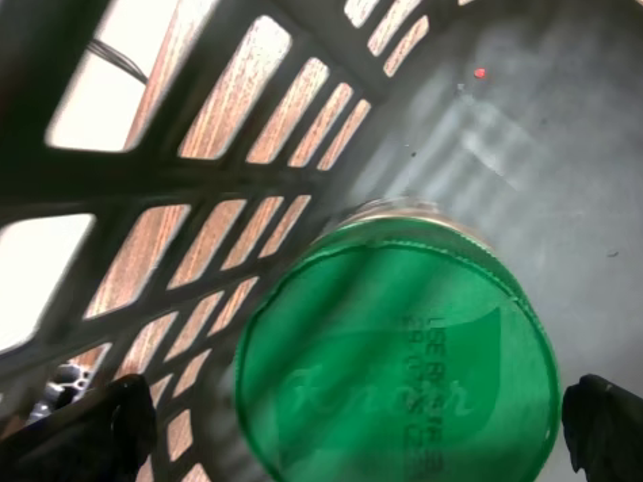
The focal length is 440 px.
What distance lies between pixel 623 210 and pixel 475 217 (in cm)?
5.2

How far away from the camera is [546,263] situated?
6.08 inches

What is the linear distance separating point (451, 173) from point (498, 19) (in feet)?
0.18

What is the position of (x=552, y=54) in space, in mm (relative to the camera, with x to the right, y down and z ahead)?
(79, -64, 142)

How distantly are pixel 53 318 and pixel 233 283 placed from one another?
6.6cm

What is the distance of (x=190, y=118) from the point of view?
0.237 ft

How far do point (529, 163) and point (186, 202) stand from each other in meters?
0.12

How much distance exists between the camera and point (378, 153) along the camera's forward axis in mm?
160

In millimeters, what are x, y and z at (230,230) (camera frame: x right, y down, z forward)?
(-22, -3, 114)

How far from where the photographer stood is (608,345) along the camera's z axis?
6.04 inches

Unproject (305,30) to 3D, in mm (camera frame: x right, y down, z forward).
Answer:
(-3, -39, 82)

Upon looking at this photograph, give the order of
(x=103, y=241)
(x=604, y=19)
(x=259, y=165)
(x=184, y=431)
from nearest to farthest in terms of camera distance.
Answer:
(x=103, y=241) → (x=259, y=165) → (x=604, y=19) → (x=184, y=431)

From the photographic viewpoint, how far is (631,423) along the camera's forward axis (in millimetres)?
71

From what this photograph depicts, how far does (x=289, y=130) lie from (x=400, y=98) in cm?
6.4

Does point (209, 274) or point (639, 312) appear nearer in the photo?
point (209, 274)

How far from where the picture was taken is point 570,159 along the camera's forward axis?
0.481 feet

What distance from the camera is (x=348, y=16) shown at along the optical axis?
0.298 ft

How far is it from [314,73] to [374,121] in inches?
2.34

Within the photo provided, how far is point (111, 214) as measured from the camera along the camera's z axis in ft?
0.24

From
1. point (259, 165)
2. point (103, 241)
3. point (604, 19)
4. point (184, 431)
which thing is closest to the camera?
point (103, 241)

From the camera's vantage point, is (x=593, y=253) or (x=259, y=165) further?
(x=593, y=253)

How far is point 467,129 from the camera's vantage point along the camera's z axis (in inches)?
6.03
